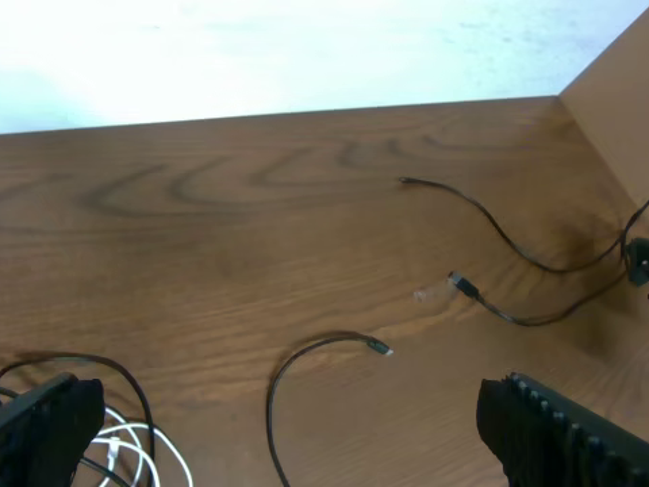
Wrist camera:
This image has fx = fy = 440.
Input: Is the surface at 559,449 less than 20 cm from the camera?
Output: Yes
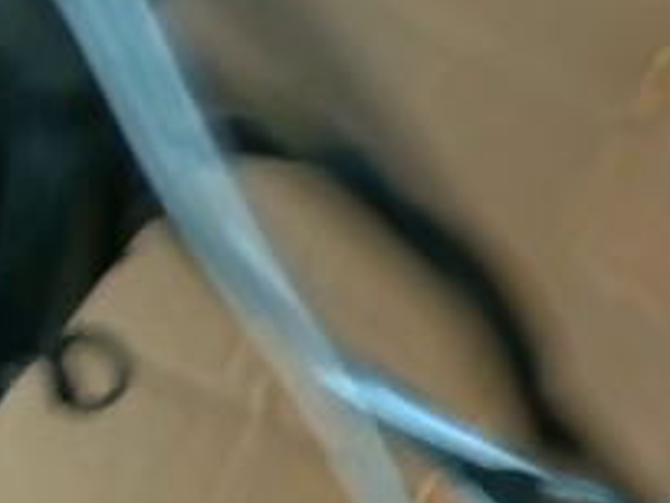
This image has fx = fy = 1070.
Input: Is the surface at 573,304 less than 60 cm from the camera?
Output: No
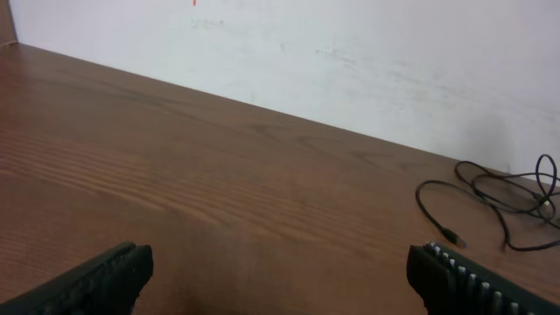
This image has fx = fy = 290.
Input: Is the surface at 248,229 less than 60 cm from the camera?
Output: Yes
